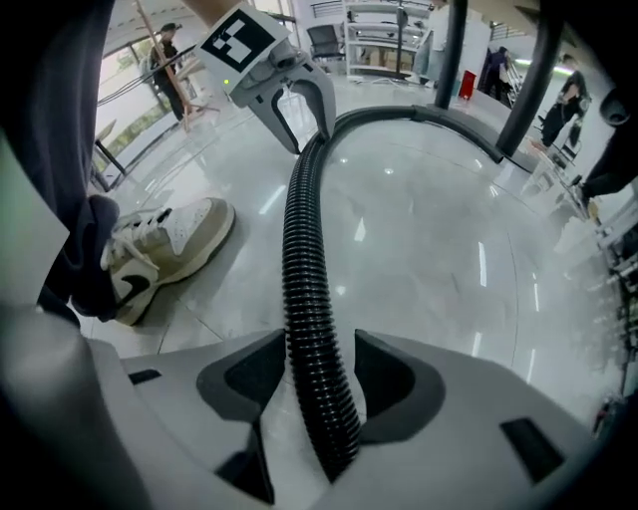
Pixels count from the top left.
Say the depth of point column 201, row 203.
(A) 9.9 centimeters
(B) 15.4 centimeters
B
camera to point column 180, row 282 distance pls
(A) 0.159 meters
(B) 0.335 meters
A
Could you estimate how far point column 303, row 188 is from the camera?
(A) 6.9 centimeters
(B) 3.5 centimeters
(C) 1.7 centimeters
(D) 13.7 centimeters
D
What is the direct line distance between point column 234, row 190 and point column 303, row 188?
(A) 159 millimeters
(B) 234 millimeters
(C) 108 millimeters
A
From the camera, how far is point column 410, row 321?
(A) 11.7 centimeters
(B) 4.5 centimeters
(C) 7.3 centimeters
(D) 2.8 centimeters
A
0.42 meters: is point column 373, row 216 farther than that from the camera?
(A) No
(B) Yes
A
